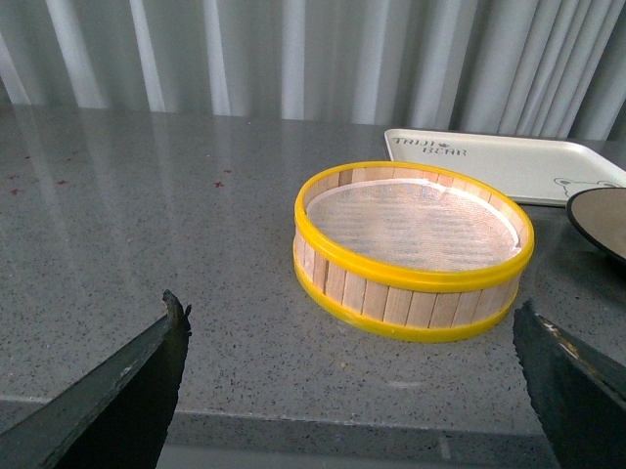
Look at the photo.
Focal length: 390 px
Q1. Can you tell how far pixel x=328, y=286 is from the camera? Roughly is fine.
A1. 13 in.

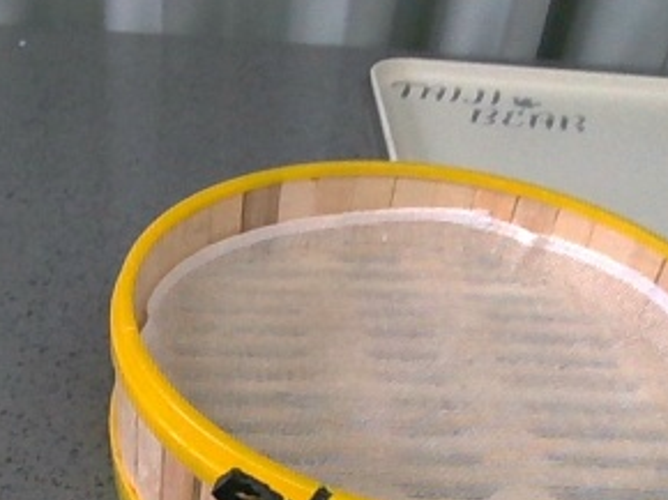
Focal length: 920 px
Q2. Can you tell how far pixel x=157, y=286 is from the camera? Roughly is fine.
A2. 13 in.

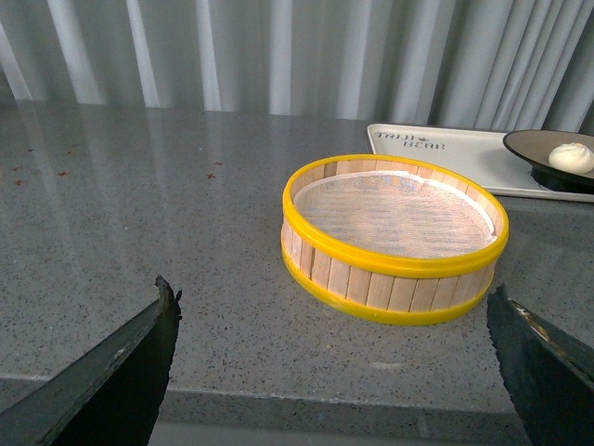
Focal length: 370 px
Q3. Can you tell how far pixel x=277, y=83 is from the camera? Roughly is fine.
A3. 30 in.

